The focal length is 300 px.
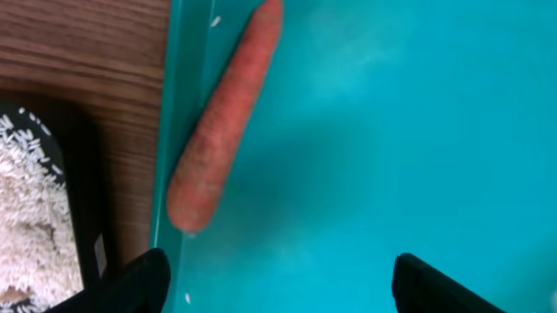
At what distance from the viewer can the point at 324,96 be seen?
0.538 ft

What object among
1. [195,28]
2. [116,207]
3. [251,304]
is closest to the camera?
[195,28]

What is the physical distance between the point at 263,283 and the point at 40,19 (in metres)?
0.197

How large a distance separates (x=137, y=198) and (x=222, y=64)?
0.097 metres

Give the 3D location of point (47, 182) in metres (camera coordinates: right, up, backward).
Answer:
(-0.135, -0.015, -0.173)

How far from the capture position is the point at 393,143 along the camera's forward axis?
17.3 cm

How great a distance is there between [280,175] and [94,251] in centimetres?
11.1

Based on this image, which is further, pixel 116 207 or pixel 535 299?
pixel 535 299

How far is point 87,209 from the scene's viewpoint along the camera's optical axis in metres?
0.157

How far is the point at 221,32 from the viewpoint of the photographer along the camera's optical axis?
5.98 inches

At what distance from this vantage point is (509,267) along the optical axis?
20.4 centimetres

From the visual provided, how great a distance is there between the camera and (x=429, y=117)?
0.169m

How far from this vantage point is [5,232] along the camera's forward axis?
6.99 inches

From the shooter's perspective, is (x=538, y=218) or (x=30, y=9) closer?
(x=30, y=9)

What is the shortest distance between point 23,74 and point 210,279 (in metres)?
0.160

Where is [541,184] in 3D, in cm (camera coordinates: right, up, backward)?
(16.7, -1.8, -18.5)

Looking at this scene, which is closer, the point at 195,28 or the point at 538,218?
the point at 195,28

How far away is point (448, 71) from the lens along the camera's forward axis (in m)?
0.162

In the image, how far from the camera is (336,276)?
0.202m

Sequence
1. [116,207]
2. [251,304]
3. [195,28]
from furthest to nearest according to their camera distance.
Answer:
[251,304] → [116,207] → [195,28]

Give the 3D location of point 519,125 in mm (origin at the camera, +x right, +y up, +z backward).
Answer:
(142, 18, -172)

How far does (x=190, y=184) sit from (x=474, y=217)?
0.178 meters

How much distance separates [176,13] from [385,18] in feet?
0.346
